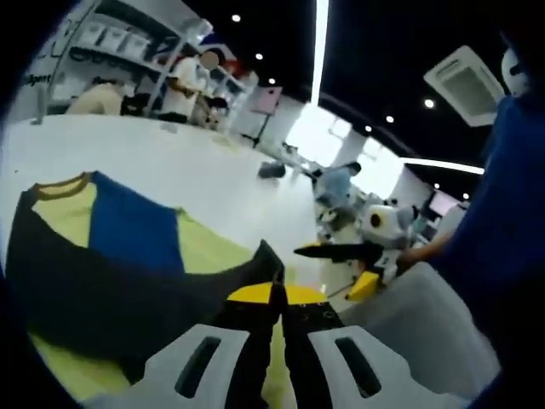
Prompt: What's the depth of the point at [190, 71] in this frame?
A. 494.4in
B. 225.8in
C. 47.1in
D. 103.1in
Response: C. 47.1in

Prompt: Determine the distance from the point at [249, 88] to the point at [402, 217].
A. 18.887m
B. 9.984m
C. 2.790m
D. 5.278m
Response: D. 5.278m

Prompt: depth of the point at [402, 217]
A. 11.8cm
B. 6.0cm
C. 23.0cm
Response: C. 23.0cm

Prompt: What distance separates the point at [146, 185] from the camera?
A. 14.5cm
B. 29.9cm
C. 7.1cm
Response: B. 29.9cm

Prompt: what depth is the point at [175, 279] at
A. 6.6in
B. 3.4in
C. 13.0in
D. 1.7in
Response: A. 6.6in

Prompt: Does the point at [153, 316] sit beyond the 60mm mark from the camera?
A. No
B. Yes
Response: B. Yes

